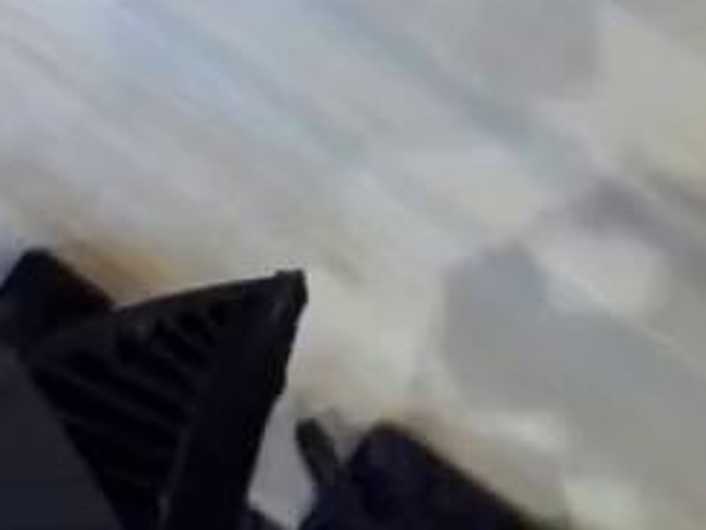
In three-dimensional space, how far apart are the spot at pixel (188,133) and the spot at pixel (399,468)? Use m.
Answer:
0.173
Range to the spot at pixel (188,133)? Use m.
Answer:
0.480
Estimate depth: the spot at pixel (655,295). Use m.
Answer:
0.444
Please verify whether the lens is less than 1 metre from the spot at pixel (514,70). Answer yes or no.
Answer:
Yes
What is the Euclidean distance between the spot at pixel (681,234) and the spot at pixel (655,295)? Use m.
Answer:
0.029
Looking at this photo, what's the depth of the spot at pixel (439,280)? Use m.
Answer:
0.464
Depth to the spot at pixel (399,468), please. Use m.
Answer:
0.469
